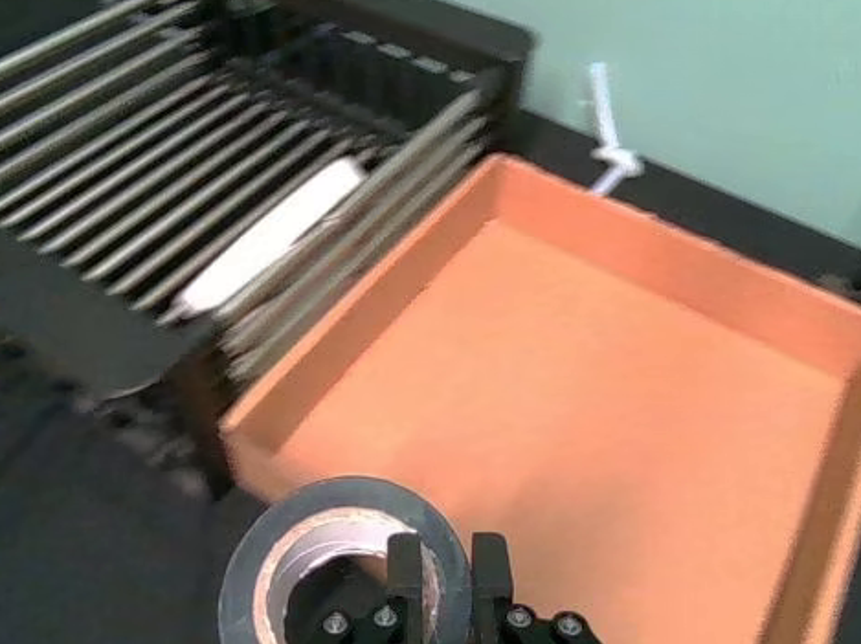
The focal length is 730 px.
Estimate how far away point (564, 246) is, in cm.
37.3
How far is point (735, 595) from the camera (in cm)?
26.0
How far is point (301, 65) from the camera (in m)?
0.432
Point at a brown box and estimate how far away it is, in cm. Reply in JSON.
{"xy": [606, 389], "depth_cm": 31.8}
